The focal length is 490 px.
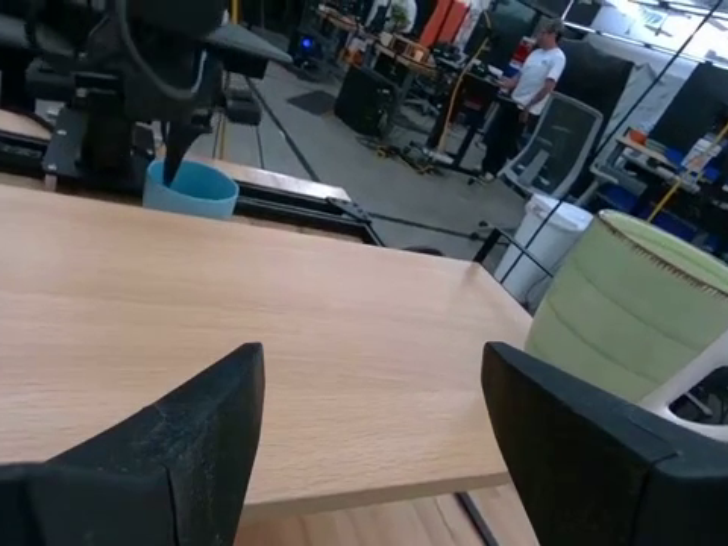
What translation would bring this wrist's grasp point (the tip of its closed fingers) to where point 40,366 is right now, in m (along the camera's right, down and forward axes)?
(-0.124, 0.016, 0.064)

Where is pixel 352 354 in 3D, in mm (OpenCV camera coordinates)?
(-7, 43, 260)

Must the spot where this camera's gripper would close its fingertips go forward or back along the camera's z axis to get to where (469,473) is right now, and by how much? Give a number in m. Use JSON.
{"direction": "forward", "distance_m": 0.112}

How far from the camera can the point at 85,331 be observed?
19.7 centimetres

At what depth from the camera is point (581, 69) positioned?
143.32 inches

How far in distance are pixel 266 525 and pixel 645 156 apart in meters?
2.81

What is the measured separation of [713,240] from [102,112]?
8.641ft

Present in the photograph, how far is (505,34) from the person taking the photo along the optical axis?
12.095 feet

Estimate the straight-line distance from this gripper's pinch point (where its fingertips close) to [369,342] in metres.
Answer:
0.17

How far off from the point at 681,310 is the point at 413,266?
0.19 m

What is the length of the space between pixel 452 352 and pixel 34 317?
8.68 inches

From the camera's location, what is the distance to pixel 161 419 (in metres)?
0.07

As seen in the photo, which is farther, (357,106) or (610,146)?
(357,106)

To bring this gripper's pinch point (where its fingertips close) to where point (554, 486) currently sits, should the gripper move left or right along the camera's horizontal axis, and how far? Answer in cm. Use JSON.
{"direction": "right", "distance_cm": 2.7}

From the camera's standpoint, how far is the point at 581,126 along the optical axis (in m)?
2.90

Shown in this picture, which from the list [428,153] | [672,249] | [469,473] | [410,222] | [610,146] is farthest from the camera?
[428,153]

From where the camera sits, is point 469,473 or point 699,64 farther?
point 699,64

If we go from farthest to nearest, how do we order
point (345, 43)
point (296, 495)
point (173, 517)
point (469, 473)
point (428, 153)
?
1. point (345, 43)
2. point (428, 153)
3. point (469, 473)
4. point (296, 495)
5. point (173, 517)

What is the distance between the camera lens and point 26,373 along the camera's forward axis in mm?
169

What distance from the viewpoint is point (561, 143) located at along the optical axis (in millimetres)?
2976

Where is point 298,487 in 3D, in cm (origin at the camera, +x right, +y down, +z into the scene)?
(-2.5, 7.9, 17.9)

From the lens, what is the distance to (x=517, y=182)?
303.9 cm

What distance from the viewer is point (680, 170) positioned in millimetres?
2345

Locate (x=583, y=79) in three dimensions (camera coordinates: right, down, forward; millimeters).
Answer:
(1582, -1402, 3643)

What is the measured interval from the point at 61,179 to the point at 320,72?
180.24 inches

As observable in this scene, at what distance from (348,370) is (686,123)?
274.3cm

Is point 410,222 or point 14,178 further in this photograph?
point 410,222
